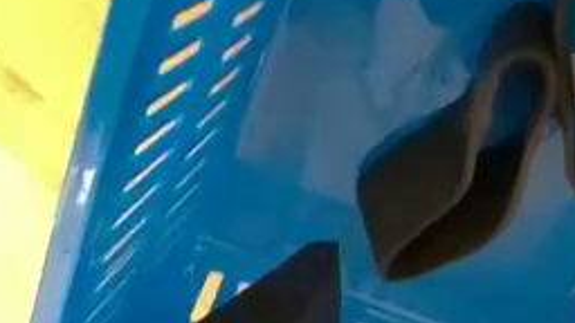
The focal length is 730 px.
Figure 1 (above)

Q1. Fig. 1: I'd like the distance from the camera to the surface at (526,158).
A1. Close to 130mm.

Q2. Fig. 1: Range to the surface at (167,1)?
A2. It's roughly 92mm from the lens.

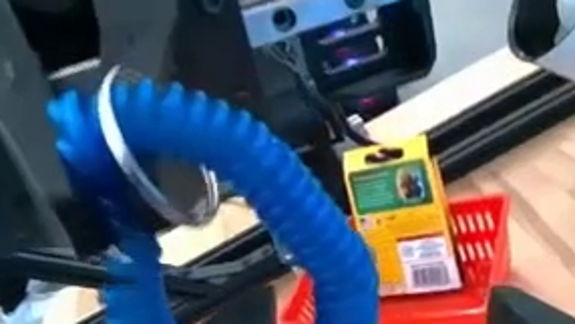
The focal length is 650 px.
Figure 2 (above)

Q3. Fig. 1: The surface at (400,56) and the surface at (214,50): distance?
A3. Estimated: 40mm.

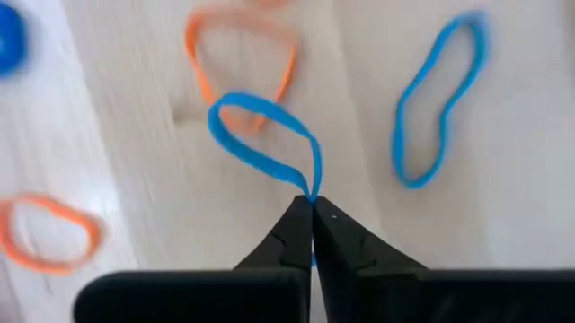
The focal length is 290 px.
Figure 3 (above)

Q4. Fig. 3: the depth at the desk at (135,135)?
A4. 164mm from the camera.

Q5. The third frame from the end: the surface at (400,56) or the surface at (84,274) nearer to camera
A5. The nearer one is the surface at (84,274).

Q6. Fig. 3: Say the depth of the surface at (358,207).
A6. 148mm.

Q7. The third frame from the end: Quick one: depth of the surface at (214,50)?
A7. Looks like 121mm.

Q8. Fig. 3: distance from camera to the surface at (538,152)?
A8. I'd estimate 131mm.

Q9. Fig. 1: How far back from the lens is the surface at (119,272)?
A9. It's about 131mm away.

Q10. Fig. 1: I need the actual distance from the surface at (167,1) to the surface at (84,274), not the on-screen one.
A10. Around 44mm, point to point.

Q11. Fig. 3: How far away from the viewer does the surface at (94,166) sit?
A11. The camera is 171mm from the surface at (94,166).

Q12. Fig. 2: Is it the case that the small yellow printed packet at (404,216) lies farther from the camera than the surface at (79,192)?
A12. yes

